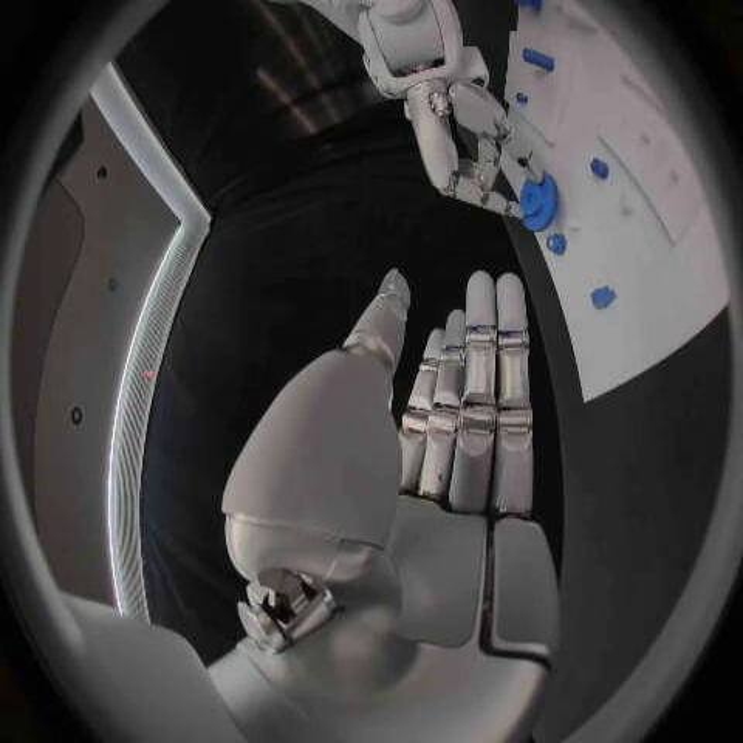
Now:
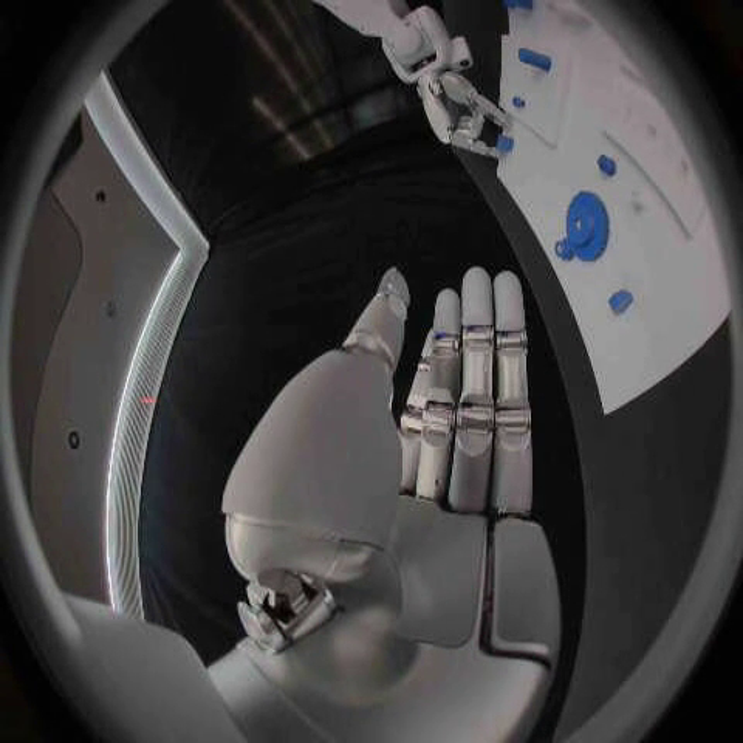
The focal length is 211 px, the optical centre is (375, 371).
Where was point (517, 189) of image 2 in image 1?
[517, 183]
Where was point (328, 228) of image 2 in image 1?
[332, 204]
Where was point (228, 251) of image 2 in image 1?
[229, 224]
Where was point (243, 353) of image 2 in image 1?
[244, 326]
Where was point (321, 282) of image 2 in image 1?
[322, 258]
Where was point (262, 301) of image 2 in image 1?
[263, 274]
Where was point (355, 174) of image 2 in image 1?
[360, 150]
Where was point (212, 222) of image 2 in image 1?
[214, 194]
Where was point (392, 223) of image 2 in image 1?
[395, 203]
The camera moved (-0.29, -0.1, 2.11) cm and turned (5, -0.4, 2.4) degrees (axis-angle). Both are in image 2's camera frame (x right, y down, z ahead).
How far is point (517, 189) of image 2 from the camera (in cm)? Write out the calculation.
Match in image 1: (517, 183)
Lens distortion: too large to triangulate
Depth by eye ≈ 23.8 cm
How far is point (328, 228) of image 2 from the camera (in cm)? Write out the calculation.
Match in image 1: (332, 204)
Lens distortion: too large to triangulate
Depth by eye ≈ 100.7 cm
